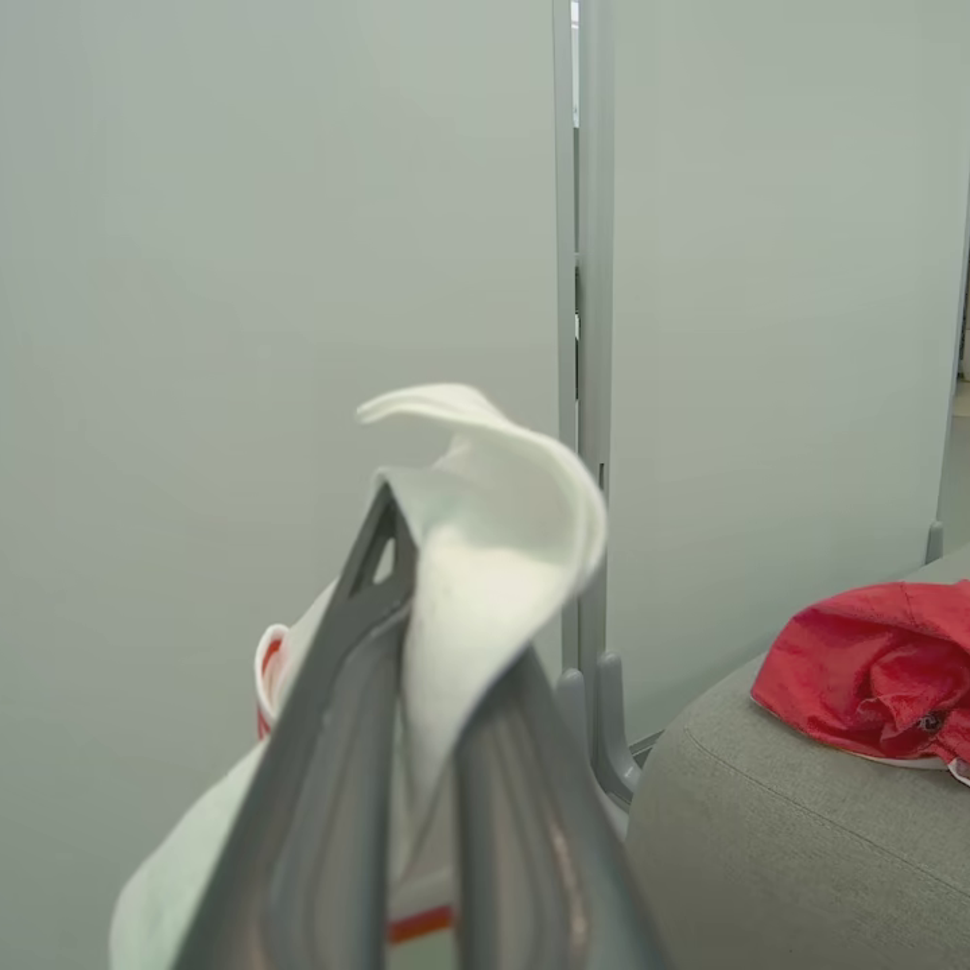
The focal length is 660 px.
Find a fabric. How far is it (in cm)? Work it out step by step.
Location: (906, 675)
Opposite edges: (923, 755), (969, 582)
Apparent span = √((969 − 923)² + (755 − 582)²) = 179 px
Physical span ≈ 12.5 cm
Distance = focal length × physical span / apparent span = 660 × 12.5 / 179 = 46.1 cm
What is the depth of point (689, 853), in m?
0.518
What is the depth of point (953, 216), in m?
1.149
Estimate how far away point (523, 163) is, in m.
0.670
